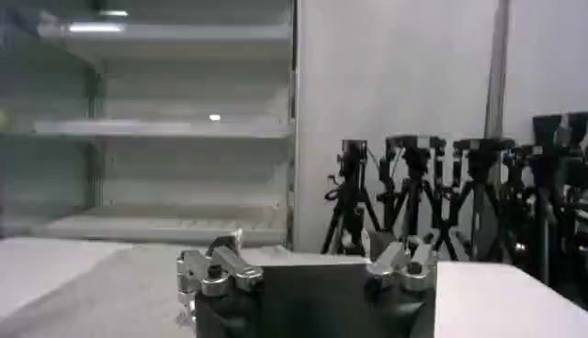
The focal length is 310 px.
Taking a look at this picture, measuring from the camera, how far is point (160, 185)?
4.714ft

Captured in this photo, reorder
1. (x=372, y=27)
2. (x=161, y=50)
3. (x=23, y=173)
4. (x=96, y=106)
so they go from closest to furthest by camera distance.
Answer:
(x=23, y=173), (x=161, y=50), (x=96, y=106), (x=372, y=27)

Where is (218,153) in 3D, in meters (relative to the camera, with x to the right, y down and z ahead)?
(-0.372, -0.098, 1.426)

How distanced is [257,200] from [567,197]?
4.117 ft

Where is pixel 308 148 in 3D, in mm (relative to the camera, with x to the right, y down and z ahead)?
(54, -137, 1578)

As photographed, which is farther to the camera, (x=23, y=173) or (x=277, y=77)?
(x=277, y=77)

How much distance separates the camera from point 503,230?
117.5 cm

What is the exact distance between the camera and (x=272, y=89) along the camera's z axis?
143.6 cm

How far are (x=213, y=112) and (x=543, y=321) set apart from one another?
135.3cm

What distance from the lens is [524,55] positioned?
162.1 cm

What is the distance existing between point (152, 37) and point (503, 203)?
1.47 metres

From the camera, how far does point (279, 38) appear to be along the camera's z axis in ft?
3.63

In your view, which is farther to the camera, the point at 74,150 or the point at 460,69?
the point at 460,69

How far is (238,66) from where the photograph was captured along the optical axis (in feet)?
4.66

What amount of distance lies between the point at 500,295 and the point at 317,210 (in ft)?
3.58

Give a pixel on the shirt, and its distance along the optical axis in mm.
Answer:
[101,286], 522 mm

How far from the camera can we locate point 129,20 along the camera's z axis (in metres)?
1.44

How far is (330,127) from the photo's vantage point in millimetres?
1589
